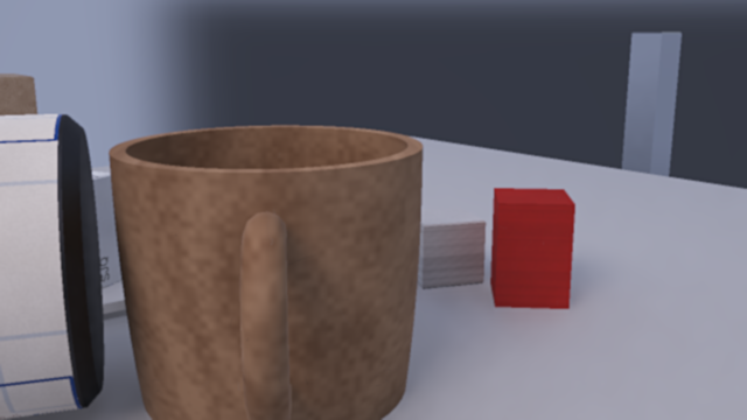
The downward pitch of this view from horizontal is 13 degrees.
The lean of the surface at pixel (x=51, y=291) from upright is 8 degrees.
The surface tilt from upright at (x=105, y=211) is 0 degrees.
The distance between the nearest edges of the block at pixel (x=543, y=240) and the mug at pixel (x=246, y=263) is 5.9 cm.
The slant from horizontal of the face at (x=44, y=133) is 22 degrees.
